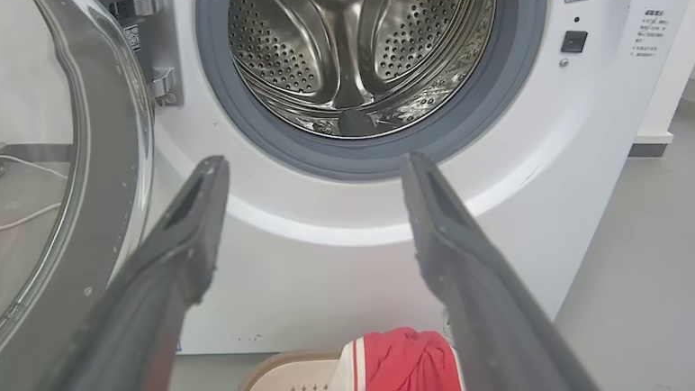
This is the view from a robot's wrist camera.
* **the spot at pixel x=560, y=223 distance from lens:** 566 mm
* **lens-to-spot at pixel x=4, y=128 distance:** 254 mm
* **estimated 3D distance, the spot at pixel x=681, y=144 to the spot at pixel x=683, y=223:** 454 mm
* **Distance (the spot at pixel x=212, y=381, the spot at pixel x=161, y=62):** 458 mm
